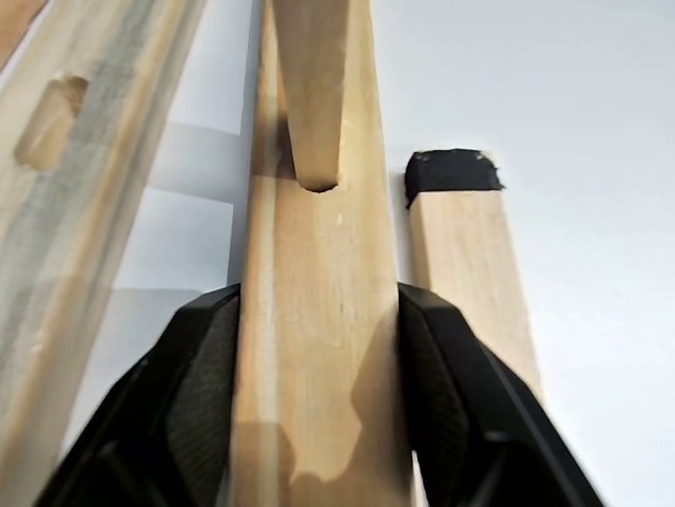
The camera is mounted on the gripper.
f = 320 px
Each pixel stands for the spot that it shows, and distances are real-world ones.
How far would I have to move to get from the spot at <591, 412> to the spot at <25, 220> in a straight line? roughly 16.4 cm
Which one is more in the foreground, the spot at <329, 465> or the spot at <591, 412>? Going with the spot at <329, 465>.
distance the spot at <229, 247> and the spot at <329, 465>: ~7.1 cm
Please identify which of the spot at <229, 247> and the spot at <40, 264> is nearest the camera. The spot at <40, 264>, by the look of it.
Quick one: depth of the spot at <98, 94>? That's 9.7 cm.
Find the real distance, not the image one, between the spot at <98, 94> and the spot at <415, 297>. Just about 11.1 cm.
